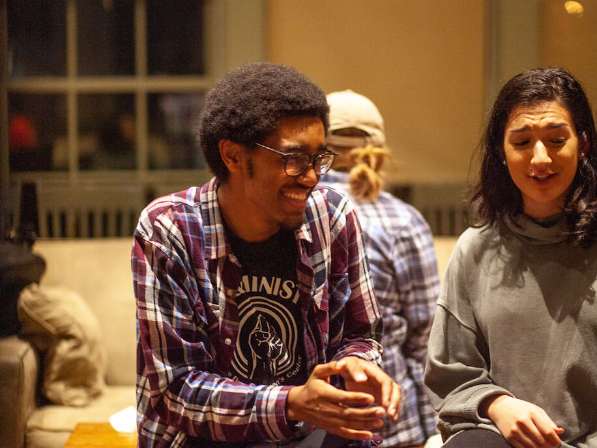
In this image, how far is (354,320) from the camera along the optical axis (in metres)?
1.48

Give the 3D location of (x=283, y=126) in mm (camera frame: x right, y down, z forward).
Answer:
(-28, -185, 1336)

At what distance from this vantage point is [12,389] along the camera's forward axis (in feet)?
7.99

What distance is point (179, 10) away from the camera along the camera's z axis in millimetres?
3513

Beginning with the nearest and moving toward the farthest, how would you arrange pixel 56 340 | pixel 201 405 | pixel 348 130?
pixel 201 405 < pixel 348 130 < pixel 56 340

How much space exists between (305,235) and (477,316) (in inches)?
15.5

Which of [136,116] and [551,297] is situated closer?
[551,297]

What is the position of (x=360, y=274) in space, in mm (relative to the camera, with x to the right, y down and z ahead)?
(130, 106, 1489)

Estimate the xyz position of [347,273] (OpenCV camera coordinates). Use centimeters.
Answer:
(10, 10, 147)

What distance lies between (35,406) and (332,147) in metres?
1.42

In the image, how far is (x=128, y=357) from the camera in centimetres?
291

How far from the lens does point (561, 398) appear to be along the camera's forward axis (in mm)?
1362

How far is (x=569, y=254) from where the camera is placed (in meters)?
1.39

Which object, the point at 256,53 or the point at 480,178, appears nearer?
the point at 480,178

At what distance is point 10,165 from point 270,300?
5.74 ft

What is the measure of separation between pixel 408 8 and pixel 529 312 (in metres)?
2.20

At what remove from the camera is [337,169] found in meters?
2.26

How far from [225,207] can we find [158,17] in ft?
7.86

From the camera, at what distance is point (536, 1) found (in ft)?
10.5

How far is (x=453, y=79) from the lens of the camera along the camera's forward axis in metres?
3.41

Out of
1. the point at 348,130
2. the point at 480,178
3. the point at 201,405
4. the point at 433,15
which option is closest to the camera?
the point at 201,405

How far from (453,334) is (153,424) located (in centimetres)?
63
